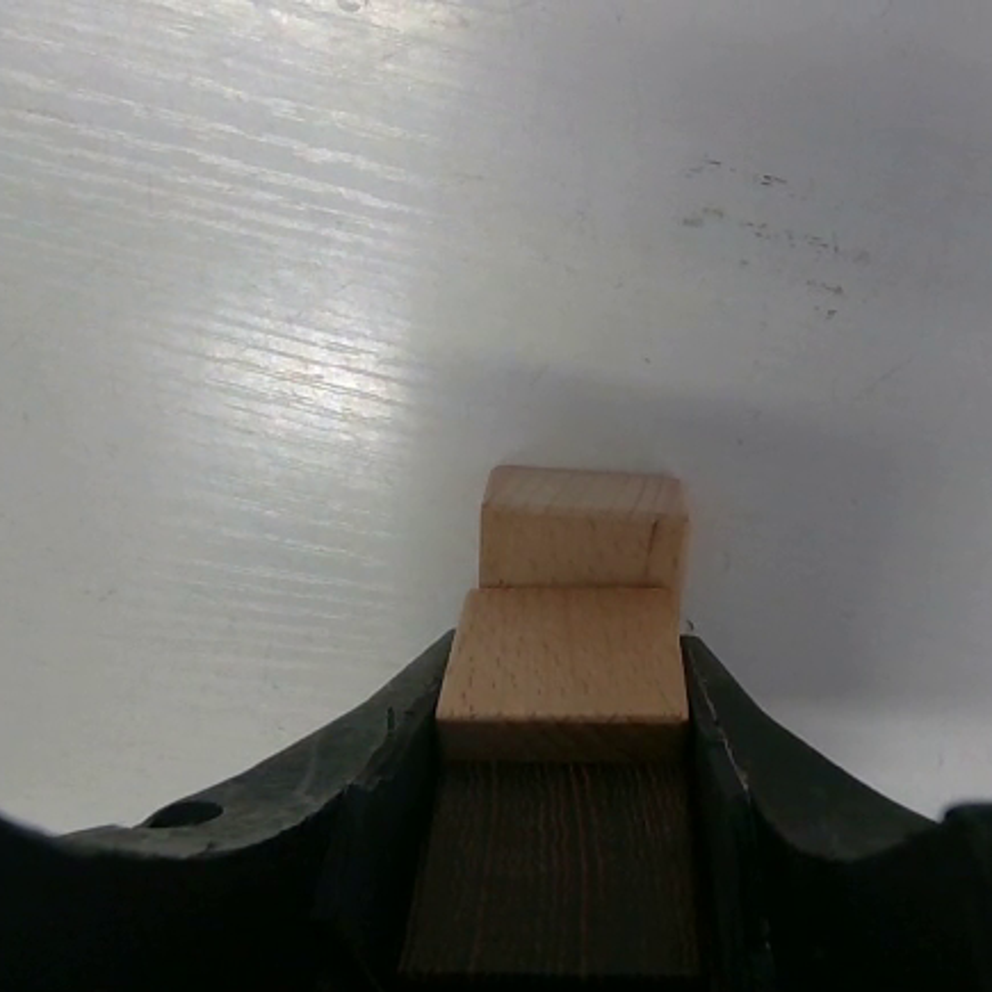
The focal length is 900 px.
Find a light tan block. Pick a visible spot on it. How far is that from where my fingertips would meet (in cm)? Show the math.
Where the fingertips would meet: pixel (574, 654), depth ≈ 14.9 cm
Light tan block: pixel (566, 669), depth ≈ 11.6 cm
Forward = object depth − fingertip depth = 11.6 − 14.9 = -3.3 cm
Right of the fingertips ≈ 0.0 cm
Down from the fingertips ≈ -0.2 cm
Distance = √(forward² + right² + down²) = √((-3.3)² + 0.0² + (-0.2)²) = 3.3 cm
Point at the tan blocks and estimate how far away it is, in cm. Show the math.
Position in the image: (584, 525)
Edge pixels: (480, 526), (687, 526)
Size in pixels = 687 − 480 = 207 px
Actual size ≈ 3.0 cm
Distance = focal length × actual size ÷ size in pixels = 900 × 3.0 ÷ 207 = 13.0 cm
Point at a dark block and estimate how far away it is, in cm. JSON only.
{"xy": [555, 879], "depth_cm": 9.4}
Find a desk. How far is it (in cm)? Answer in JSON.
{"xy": [201, 274], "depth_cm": 12.3}
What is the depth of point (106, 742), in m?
0.160
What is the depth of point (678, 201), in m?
0.121
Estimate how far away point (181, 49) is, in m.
0.110
